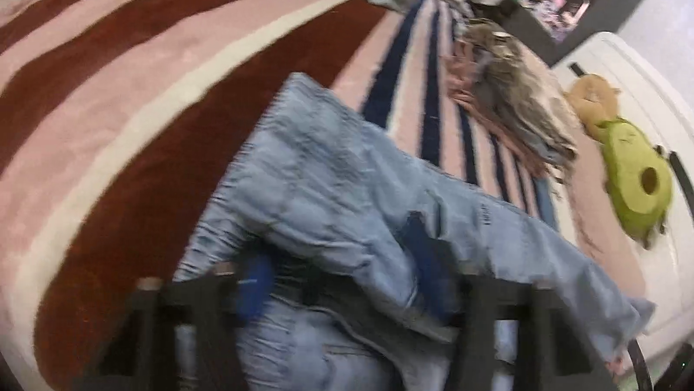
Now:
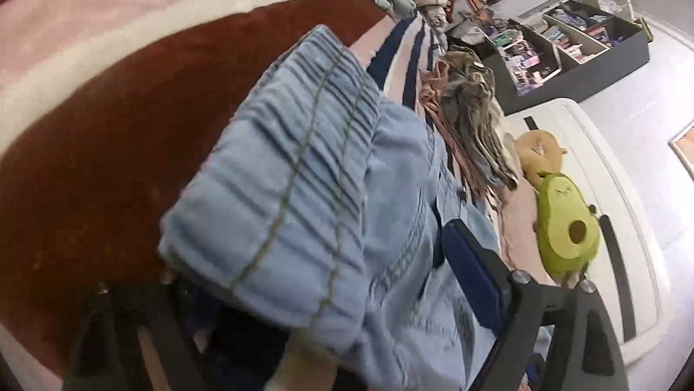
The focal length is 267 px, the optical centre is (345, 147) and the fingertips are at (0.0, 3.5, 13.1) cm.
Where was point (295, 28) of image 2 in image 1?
[264, 90]
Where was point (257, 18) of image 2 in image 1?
[213, 100]
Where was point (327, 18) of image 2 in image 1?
[307, 53]
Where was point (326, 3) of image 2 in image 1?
[303, 35]
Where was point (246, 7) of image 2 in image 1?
[197, 94]
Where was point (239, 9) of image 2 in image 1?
[189, 101]
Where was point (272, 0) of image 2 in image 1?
[228, 68]
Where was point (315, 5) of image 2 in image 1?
[288, 45]
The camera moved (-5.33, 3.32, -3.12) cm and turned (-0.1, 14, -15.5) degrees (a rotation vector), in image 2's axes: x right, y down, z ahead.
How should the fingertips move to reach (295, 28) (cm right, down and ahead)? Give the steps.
In image 1: (264, 90)
Lens distortion: small
With the camera's turn undone = (264, 90) rotated by (0.1, -14, 15.5) degrees = (208, 52)
Parallax in x = 208 - 295 = -87 px
Pixels from centre = 208 - 345 = -137 px
Depth = (focal length * move right - pixels from centre * move ahead) / parallax = (267 * (-5.33) - (-137) * (-3.12)) / (-87) = (-1423.11 - 427.44) / (-87) = -1850.55 / (-87) = 21.3 cm
Right of the camera ~ -4.3 cm
Down from the camera ~ -10.3 cm
Offset = (right, down, depth) - fingertips = (-4.3, -10.3, 21.3) - (0.0, 3.5, 13.1) = (-4.3, -13.8, 8.2) cm
Would the fingertips close on that exact spot? no
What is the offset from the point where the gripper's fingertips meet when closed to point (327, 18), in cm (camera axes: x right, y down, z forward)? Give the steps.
In image 1: (307, 53)
Lens distortion: small
With the camera's turn undone = (307, 53) rotated by (0.1, -14, 15.5) degrees = (267, 31)
Parallax in x = 267 - 327 = -60 px
Pixels from centre = 267 - 345 = -78 px
Depth = (focal length * move right - pixels from centre * move ahead) / parallax = (267 * (-5.33) - (-78) * (-3.12)) / (-60) = (-1423.11 - 243.36) / (-60) = -1666.47 / (-60) = 27.8 cm
Right of the camera ~ -2.0 cm
Down from the camera ~ -14.7 cm
Offset = (right, down, depth) - fingertips = (-2.0, -14.7, 27.8) - (0.0, 3.5, 13.1) = (-2.0, -18.2, 14.7) cm
Would the fingertips close on that exact spot? no
